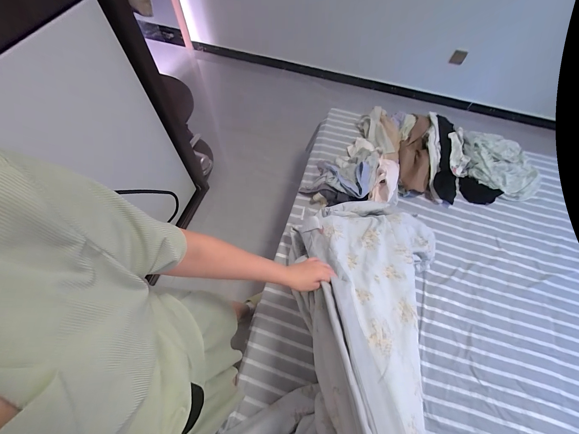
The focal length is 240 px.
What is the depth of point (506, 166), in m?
1.013
